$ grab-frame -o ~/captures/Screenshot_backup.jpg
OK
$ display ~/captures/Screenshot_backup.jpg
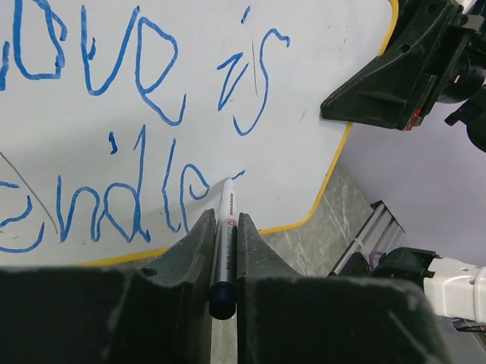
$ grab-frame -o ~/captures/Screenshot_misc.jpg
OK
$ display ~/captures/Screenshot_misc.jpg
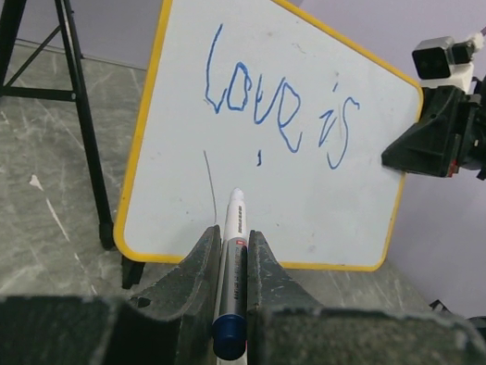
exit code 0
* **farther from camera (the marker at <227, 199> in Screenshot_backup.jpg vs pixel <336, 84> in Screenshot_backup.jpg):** Pixel <336, 84> in Screenshot_backup.jpg.
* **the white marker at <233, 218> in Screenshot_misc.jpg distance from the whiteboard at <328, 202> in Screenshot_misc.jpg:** 19.8 cm.
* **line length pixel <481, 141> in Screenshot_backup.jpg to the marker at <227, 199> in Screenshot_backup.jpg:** 26.5 cm.
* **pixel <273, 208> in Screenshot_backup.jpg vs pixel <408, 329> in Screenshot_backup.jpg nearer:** Pixel <408, 329> in Screenshot_backup.jpg.
